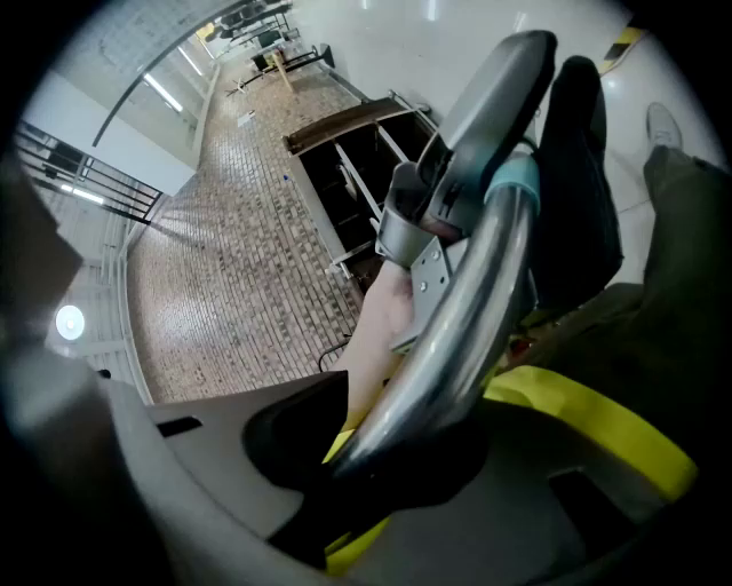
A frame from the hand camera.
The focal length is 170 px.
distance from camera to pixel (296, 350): 120 cm
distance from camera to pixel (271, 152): 132 cm
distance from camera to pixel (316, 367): 119 cm
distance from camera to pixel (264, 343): 122 cm
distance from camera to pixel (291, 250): 124 cm
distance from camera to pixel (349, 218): 115 cm
